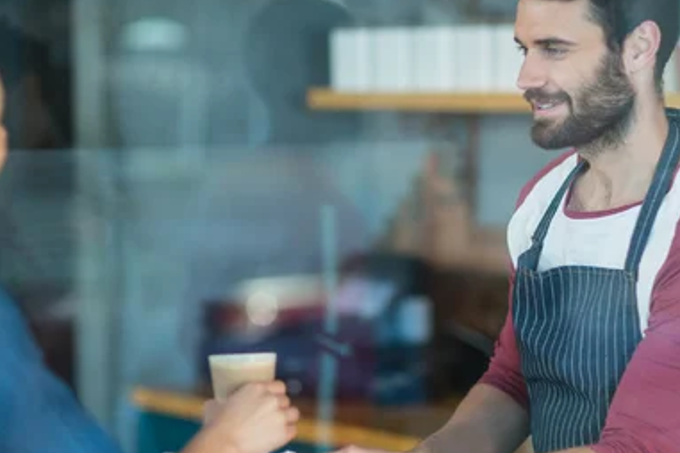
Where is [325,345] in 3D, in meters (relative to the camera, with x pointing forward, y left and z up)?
(3.36, 0.03, -0.26)

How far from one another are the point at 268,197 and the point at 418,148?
2.28 feet

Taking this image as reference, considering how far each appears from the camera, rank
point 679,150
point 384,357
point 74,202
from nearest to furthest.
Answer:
point 679,150 < point 384,357 < point 74,202

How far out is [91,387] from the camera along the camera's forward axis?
8.10 ft

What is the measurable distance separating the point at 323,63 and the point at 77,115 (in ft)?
3.61

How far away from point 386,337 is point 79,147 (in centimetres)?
133

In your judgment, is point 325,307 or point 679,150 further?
point 325,307

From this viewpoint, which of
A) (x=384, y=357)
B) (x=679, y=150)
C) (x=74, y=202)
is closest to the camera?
(x=679, y=150)

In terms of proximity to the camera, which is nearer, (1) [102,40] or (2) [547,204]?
(2) [547,204]

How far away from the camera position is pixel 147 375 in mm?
3244

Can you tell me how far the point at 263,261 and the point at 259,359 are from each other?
2.89m

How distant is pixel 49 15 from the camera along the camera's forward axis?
12.2 feet

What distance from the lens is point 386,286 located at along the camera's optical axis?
3.61m

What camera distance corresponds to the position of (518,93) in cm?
277

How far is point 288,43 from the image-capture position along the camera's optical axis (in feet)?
12.0

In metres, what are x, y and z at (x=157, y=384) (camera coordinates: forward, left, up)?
(2.98, 0.36, -0.31)

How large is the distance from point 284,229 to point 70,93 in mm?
710

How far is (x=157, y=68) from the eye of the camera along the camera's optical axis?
16.4 ft

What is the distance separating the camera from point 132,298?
4170mm

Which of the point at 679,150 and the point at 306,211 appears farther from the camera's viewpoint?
the point at 306,211

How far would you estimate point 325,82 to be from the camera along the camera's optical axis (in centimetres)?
349

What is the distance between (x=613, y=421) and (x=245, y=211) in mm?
2822

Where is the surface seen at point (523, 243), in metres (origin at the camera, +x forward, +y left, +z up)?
(1.76, -0.21, -0.02)
